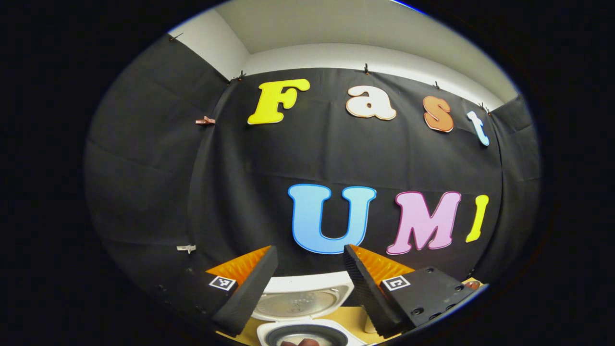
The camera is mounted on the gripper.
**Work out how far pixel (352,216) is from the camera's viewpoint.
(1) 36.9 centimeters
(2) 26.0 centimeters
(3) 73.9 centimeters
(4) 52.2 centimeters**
4

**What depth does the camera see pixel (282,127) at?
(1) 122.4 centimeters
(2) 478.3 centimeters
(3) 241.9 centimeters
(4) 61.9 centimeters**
4

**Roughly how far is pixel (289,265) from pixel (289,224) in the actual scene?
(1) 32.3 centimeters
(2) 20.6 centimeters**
2

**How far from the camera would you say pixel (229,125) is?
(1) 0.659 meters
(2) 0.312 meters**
1

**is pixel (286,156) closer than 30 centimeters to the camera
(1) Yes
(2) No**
2

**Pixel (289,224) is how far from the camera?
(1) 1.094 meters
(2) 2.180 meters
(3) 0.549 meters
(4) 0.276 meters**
3

